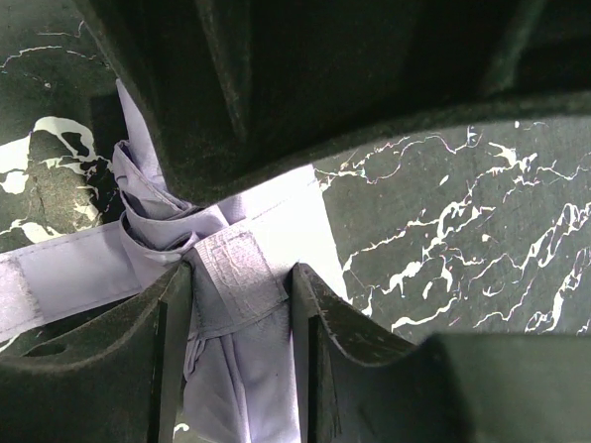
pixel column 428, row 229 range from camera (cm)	26.9
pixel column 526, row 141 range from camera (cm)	33.4
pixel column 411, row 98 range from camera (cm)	5.8
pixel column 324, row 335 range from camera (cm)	8.3
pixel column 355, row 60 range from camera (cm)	6.1
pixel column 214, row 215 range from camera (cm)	13.3
